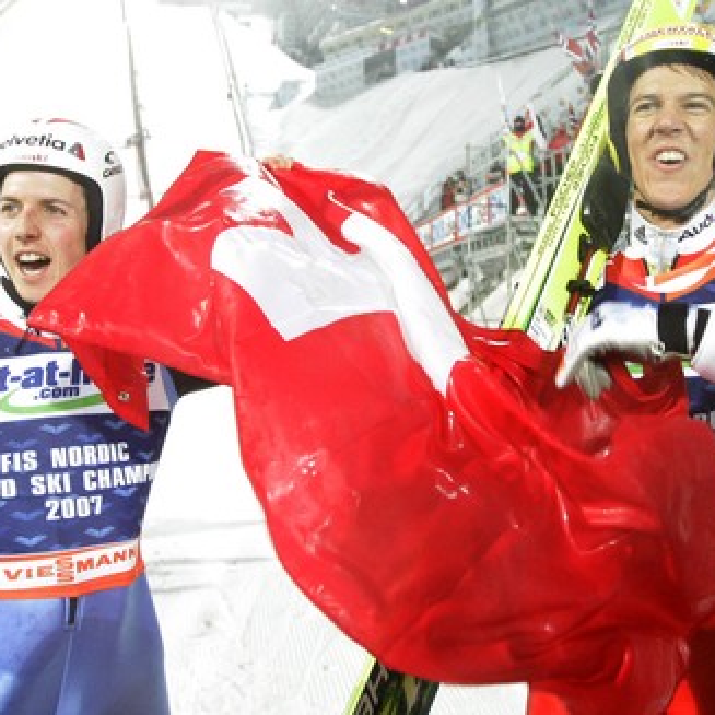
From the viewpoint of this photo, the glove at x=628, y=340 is 1.4 meters away.
